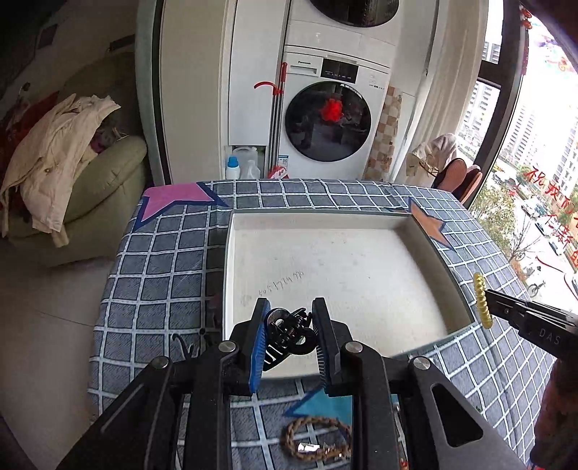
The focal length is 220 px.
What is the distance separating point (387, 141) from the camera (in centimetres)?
123.2

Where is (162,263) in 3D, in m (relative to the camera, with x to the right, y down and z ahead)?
(-0.170, 0.021, 0.258)

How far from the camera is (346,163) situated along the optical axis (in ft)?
4.20

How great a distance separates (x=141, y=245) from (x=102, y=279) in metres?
0.80

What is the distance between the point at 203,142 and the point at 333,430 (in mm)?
1014

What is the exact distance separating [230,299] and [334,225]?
188mm

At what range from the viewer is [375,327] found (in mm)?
227

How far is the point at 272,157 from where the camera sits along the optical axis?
3.655 feet

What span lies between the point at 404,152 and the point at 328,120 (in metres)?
0.65

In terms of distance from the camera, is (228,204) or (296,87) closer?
(228,204)

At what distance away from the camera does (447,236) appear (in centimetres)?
37.1

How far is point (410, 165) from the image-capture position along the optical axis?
97.2 centimetres

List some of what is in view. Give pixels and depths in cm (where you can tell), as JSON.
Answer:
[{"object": "white washing machine", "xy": [329, 119], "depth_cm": 106.5}, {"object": "grey checked cloth", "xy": [159, 275], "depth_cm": 24.6}, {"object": "cream garment", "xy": [54, 159]}, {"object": "shallow rectangular tray", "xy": [426, 250], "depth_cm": 30.2}, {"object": "braided brown bracelet", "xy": [314, 439]}]

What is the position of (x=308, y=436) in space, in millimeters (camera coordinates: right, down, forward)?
(15, 167, 145)

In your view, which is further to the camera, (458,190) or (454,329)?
(458,190)

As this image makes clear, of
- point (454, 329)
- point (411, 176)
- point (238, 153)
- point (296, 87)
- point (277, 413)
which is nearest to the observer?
point (277, 413)

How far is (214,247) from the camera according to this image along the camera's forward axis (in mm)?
284

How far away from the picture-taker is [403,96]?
1.07 m
